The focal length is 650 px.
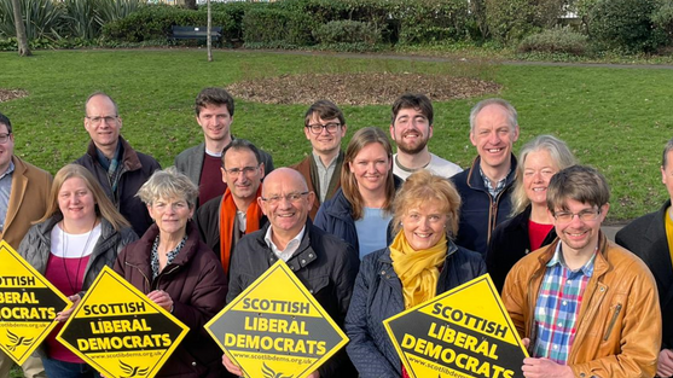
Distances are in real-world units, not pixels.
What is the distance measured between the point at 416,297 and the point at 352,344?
446 millimetres

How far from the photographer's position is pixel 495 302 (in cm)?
329

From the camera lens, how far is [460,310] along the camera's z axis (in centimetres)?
335

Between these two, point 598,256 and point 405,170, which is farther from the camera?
point 405,170

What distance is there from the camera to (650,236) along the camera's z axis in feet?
12.3

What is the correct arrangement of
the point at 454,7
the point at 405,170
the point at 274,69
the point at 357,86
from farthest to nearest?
the point at 454,7 > the point at 274,69 > the point at 357,86 > the point at 405,170

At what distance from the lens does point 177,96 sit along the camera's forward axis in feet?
56.2

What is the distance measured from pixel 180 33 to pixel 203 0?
14.1 m

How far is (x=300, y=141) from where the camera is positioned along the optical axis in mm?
12473

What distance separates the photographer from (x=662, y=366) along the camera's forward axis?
11.8ft

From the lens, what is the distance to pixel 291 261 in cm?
372

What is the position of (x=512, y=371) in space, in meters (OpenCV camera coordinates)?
(0.89, 0.92, 3.27)

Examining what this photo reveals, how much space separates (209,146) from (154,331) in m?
2.11

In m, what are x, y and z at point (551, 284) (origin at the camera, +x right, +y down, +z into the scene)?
(1.10, 0.49, 3.32)

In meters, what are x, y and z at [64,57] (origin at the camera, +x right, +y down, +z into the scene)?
(-10.36, -5.02, 24.81)

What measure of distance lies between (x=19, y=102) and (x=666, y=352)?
16.0 m

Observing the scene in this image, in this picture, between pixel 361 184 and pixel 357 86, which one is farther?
pixel 357 86

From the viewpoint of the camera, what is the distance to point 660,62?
22772 mm

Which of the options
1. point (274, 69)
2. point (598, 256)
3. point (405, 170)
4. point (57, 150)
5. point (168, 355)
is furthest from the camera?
point (274, 69)

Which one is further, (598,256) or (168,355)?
(168,355)

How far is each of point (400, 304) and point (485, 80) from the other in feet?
51.5

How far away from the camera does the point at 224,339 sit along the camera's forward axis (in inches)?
146

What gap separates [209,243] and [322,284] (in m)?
1.14
